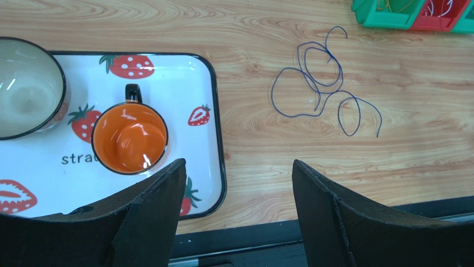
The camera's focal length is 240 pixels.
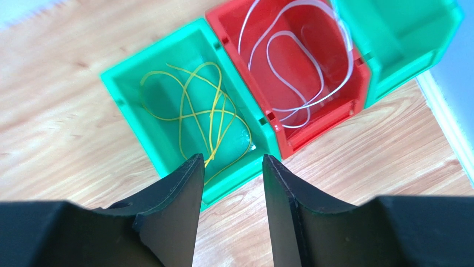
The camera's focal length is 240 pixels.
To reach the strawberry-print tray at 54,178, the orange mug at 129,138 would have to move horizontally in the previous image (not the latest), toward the left.
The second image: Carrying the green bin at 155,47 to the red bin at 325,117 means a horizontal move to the right in the frame.
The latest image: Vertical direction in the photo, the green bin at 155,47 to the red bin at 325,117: down.
